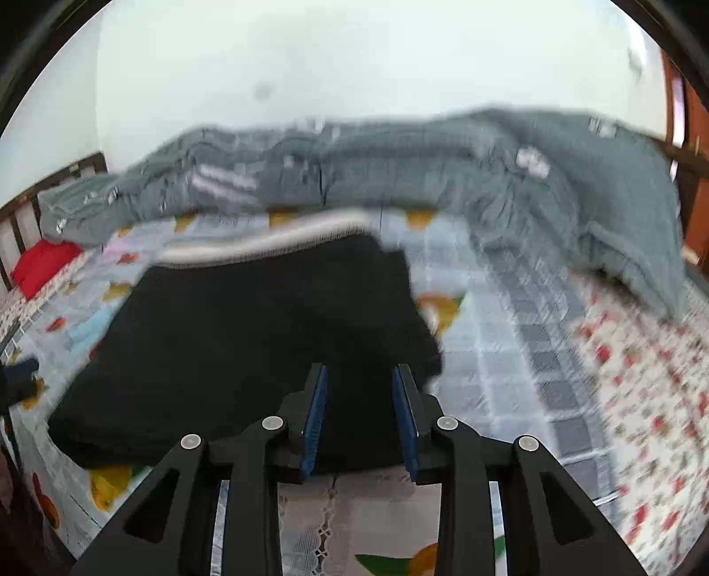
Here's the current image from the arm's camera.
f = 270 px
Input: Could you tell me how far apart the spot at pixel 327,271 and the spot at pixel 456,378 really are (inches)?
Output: ~5.6 in
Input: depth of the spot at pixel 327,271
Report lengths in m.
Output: ~0.242 m
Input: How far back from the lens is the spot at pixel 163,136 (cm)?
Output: ~66.3 cm
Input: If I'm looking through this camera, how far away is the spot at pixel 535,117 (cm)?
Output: ~38.8 cm
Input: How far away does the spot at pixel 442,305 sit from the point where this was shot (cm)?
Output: ~27.0 cm
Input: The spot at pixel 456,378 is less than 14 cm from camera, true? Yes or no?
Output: no
